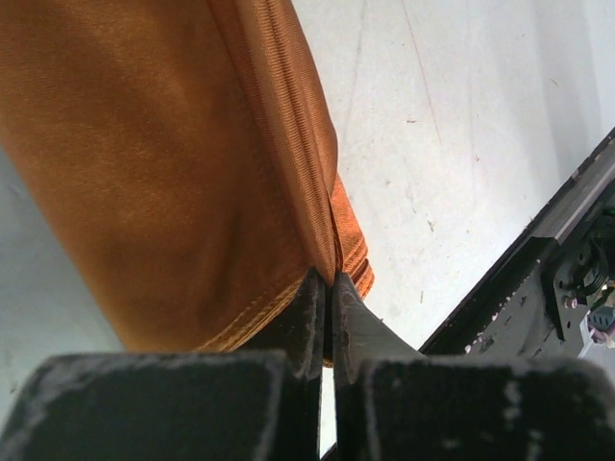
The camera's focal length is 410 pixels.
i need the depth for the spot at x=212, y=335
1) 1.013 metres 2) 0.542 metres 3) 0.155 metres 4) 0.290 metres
3)

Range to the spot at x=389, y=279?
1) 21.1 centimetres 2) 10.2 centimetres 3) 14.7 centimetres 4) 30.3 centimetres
1)

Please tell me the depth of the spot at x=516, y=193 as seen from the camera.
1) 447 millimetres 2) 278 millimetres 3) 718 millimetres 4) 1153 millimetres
2)

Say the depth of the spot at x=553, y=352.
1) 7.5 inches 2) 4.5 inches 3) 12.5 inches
3)

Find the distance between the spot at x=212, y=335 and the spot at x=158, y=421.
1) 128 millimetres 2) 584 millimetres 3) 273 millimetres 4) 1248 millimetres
1)

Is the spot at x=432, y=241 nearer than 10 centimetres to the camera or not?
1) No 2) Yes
1)

